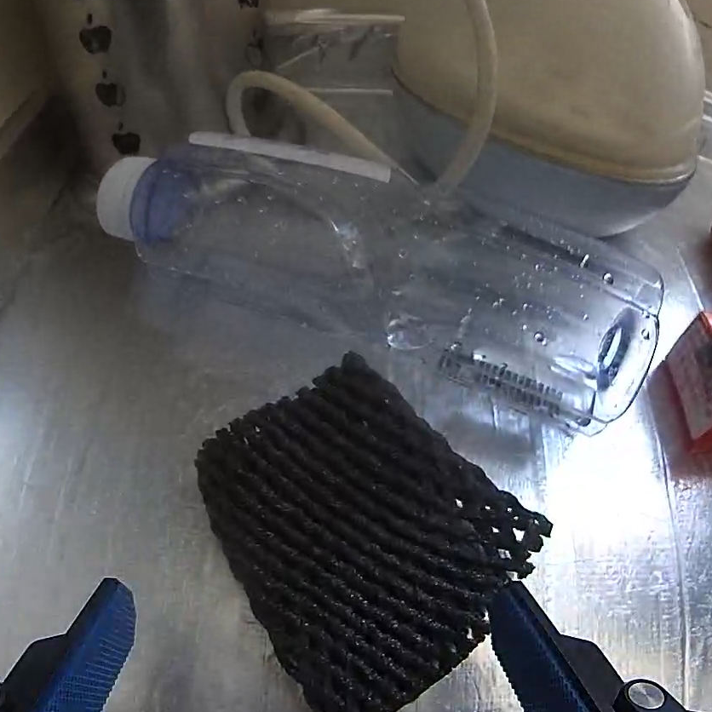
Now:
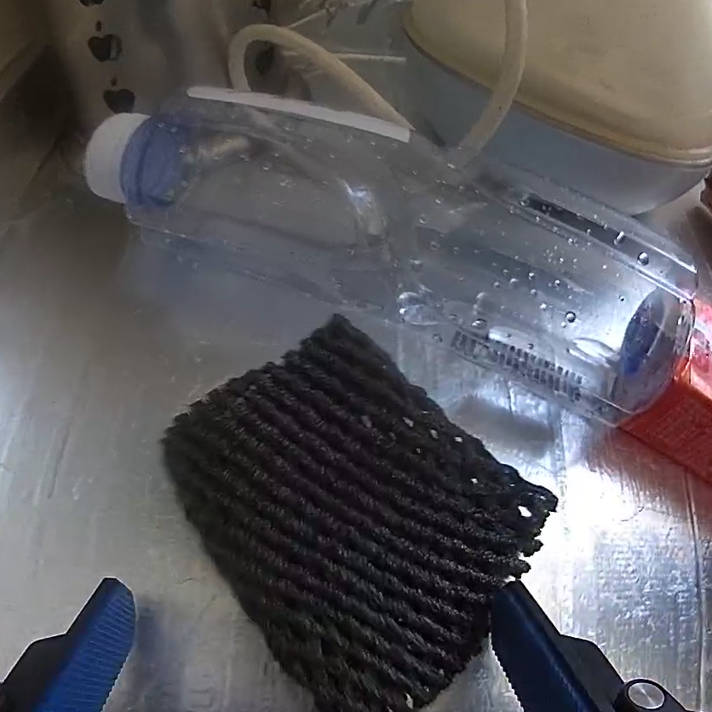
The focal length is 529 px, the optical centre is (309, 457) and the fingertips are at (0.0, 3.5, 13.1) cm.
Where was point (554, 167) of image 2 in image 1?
[529, 195]
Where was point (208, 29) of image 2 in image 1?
[206, 72]
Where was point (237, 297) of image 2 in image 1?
[238, 328]
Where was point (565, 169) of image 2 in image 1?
[541, 196]
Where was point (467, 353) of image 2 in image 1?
[451, 373]
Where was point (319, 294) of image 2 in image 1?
[314, 324]
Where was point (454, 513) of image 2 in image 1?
[445, 534]
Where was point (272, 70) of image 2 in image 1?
[268, 110]
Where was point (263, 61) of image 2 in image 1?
[259, 102]
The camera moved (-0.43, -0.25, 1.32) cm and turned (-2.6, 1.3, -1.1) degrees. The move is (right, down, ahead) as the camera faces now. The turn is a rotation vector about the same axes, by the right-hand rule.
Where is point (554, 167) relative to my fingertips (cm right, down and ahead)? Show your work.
Match in image 1: (529, 195)
Lens distortion: too large to triangulate
Estimated depth ≈ 14.8 cm
Right of the camera ≈ 8.4 cm
Down from the camera ≈ -10.0 cm
Offset = (right, down, depth) - fingertips = (8.4, -10.0, 14.8) - (0.0, 3.5, 13.1) = (8.4, -13.5, 1.7) cm
Would closing now pinch that exact spot? no
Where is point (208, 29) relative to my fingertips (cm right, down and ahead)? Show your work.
Match in image 1: (206, 72)
Lens distortion: too large to triangulate
Estimated depth ≈ 13.7 cm
Right of the camera ≈ -3.6 cm
Down from the camera ≈ -15.0 cm
Offset = (right, down, depth) - fingertips = (-3.6, -15.0, 13.7) - (0.0, 3.5, 13.1) = (-3.6, -18.5, 0.6) cm
Would closing now pinch that exact spot? no
